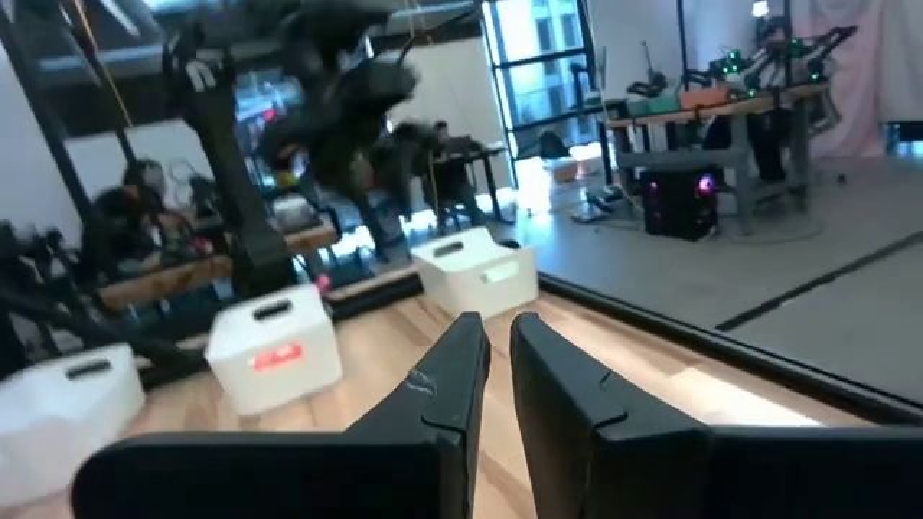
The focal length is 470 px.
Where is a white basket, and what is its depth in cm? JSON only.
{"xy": [270, 352], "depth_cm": 51.6}
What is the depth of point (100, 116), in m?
2.536
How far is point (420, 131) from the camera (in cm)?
48.7
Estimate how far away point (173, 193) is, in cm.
218.9
